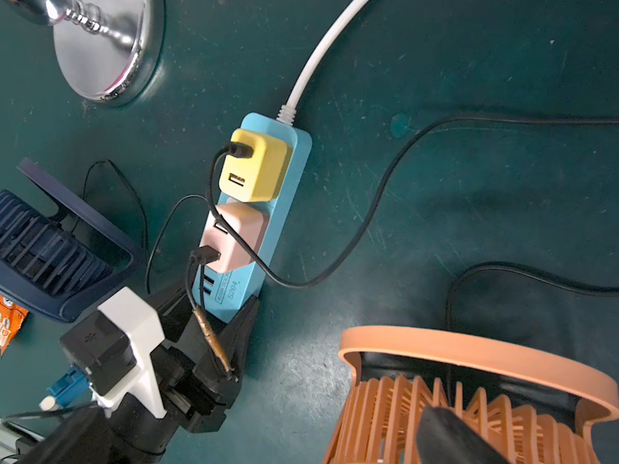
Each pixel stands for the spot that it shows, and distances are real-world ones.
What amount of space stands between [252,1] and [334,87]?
10.4 centimetres

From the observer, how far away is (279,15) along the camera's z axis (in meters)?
0.28

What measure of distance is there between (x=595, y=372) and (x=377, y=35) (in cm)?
22.0

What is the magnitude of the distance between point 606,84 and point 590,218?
0.231 ft

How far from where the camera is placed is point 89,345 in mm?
183

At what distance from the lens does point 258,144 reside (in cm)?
22.9

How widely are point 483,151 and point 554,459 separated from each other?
160 mm

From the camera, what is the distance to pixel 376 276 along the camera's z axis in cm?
27.0

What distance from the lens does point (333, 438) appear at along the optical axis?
0.21m

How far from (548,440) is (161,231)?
31.5cm

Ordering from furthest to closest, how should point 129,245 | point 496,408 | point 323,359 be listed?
point 129,245 > point 323,359 > point 496,408

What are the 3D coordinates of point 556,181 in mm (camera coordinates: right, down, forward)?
(143, -27, 235)

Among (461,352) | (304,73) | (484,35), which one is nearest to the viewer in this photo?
(461,352)

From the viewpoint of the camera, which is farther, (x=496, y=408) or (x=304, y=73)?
(x=304, y=73)

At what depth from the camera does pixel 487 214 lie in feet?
0.81

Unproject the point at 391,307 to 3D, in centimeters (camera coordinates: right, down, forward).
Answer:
(5.7, 5.3, 26.9)

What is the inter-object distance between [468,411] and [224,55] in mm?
301

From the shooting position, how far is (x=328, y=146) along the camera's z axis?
0.905 feet

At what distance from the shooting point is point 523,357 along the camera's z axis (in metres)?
0.16

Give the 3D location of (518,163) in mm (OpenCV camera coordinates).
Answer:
(125, -39, 240)

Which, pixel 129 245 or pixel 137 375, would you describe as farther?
pixel 129 245

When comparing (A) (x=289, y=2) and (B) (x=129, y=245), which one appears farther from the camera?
(B) (x=129, y=245)

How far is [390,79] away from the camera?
0.851ft
